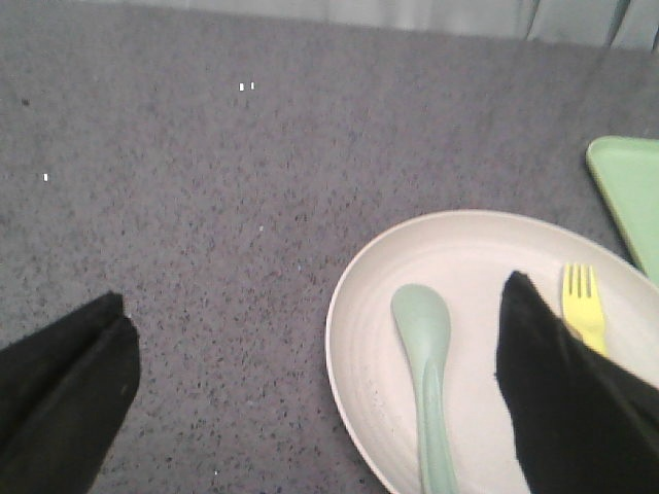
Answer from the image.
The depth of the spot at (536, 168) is 0.465 meters.
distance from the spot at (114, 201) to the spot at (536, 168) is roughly 0.366 meters
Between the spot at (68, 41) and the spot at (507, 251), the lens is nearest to the spot at (507, 251).
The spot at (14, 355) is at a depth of 0.071 meters.
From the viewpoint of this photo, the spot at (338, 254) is 0.376 meters away.
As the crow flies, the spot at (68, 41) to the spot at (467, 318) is 0.529 meters.
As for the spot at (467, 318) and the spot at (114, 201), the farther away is the spot at (114, 201).
